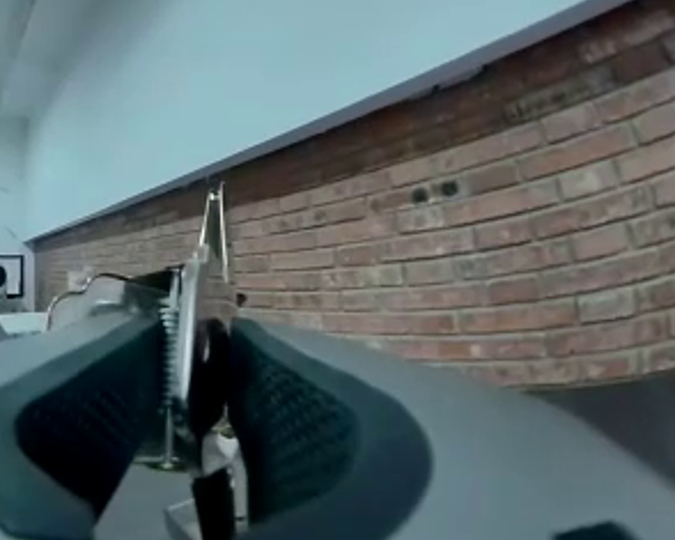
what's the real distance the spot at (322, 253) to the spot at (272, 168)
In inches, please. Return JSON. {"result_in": 12.2}
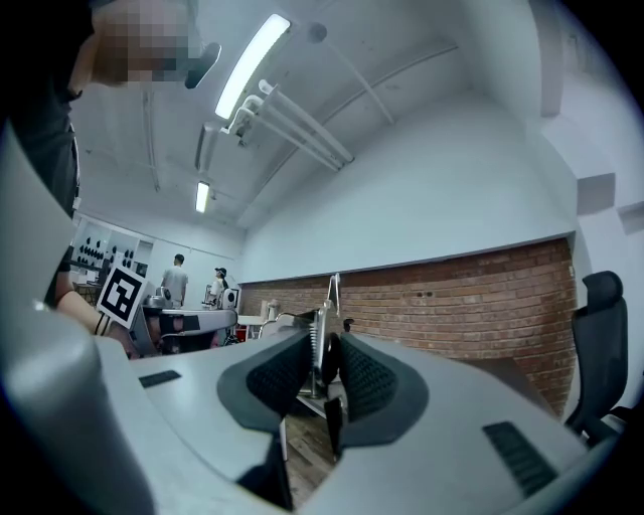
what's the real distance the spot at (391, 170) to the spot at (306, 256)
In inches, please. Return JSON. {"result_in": 50.5}
